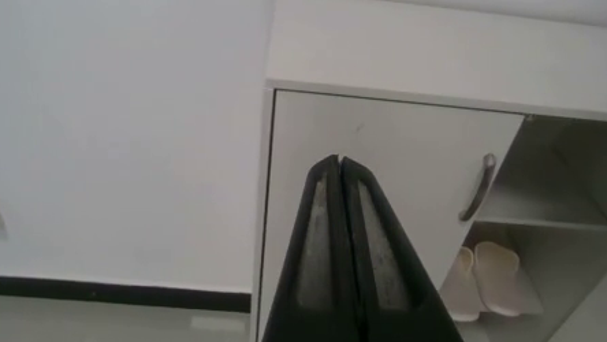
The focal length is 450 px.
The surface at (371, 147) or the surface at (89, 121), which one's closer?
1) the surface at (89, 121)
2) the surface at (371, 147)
2
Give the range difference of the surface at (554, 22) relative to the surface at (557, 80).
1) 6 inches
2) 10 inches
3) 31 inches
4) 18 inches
1
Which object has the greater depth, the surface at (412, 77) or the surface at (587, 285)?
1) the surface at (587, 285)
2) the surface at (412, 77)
1
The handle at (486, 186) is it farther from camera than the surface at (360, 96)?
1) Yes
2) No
1
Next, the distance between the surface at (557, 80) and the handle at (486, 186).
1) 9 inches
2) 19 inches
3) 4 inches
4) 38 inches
3
